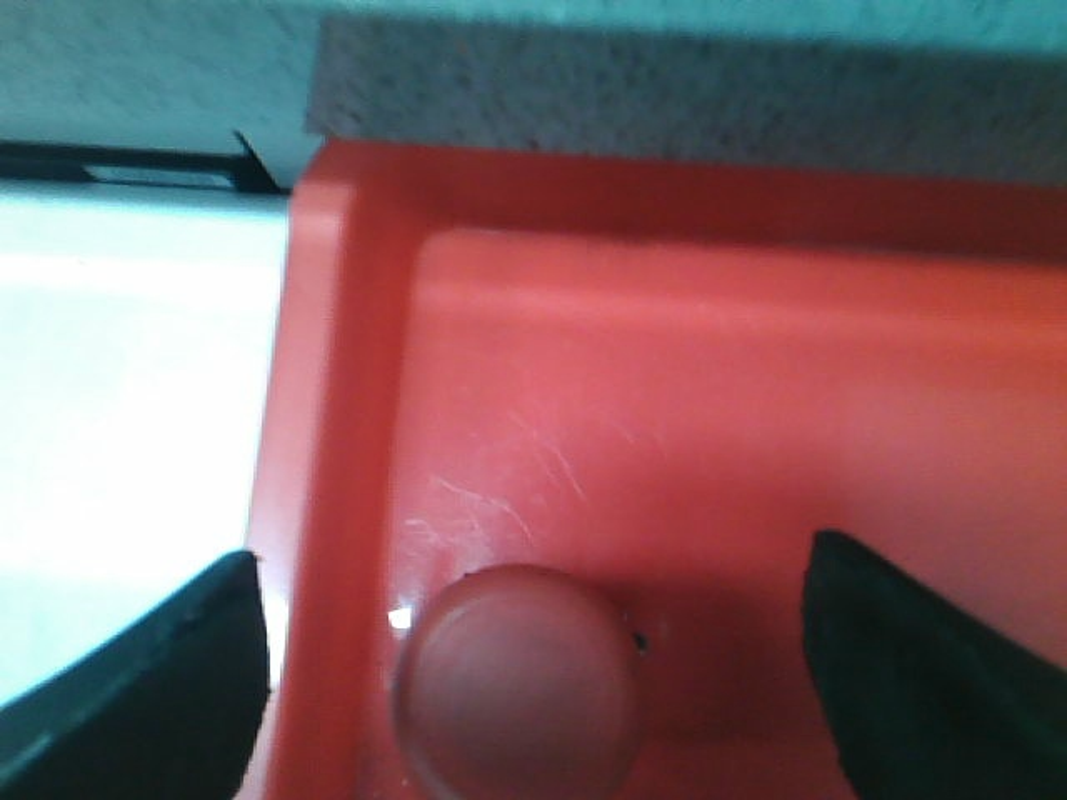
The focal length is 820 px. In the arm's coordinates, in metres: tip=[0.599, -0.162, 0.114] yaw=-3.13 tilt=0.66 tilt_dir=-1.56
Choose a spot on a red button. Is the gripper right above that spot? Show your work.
Red button: pixel (522, 684)
Spot straight below the gripper: (549, 607)
Gap right in the picture ≈ -0.004 m
Gap up in the picture ≈ -0.010 m
Picture right, in the arm's axes = (cos(yaw), sin(yaw)) = (cos(-3.13), sin(-3.13)) = (-1.000, -0.012)
Picture up, in the arm's axes = (-sin(yaw), cos(yaw)) = (0.012, -1.000)
Move = gap right × picture right + gap up × picture up = -0.004 × (-1.000, -0.012) + (-0.010) × (0.012, -1.000) = (0.004, 0.010) m
New position = tip + move = (0.599, -0.162) + (0.004, 0.010) = (0.603, -0.152) m
Distance to move = √(0.004² + 0.010²) = 0.011 m
Lined up (within 0.02 m)? 0.011 < 0.02, so yes
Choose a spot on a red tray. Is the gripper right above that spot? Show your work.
Red tray: pixel (701, 417)
Spot straight below the gripper: (549, 607)
Gap right in the picture ≈ 0.040 m
Gap up in the picture ≈ 0.049 m
Picture right, in the arm's axes = (cos(yaw), sin(yaw)) = (cos(-3.13), sin(-3.13)) = (-1.000, -0.012)
Picture up, in the arm's axes = (-sin(yaw), cos(yaw)) = (0.012, -1.000)
Move = gap right × picture right + gap up × picture up = 0.040 × (-1.000, -0.012) + 0.049 × (0.012, -1.000) = (-0.039, -0.049) m
New position = tip + move = (0.599, -0.162) + (-0.039, -0.049) = (0.560, -0.211) m
Distance to move = √((-0.039)² + (-0.049)²) = 0.063 m
Lined up (within 0.02 m)? 0.063 ≥ 0.02, so no
